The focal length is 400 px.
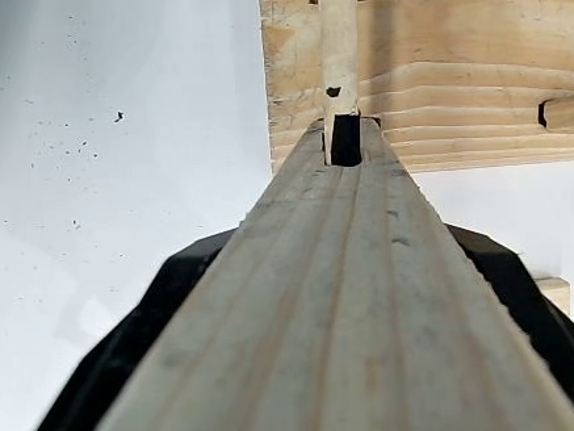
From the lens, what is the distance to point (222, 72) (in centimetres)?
28.9

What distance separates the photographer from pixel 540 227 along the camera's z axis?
0.835ft

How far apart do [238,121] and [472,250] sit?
9.26 inches

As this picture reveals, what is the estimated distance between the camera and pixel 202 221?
0.921 feet

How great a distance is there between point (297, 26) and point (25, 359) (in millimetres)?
274

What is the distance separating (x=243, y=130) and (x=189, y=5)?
0.10 m

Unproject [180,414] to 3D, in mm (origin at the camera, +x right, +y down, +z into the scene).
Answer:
(-12, 24, 49)

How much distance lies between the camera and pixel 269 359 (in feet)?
0.18

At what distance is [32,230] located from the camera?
0.29 meters

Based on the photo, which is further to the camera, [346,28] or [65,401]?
[346,28]

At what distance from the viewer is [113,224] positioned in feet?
0.94

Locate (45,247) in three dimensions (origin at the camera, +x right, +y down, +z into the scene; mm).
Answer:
(-159, 22, 288)

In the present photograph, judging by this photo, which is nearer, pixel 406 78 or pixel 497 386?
pixel 497 386

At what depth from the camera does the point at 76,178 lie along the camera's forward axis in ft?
0.95

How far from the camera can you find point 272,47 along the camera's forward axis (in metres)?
0.24

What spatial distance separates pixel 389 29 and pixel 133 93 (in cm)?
17.8

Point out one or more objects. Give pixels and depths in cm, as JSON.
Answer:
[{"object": "seat board", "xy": [473, 41], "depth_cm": 22.6}, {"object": "thin crossbar", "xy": [338, 26], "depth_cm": 9.2}, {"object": "wooden leg", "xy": [355, 422], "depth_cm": 4.5}, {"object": "white table", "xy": [93, 92], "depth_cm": 29.6}]
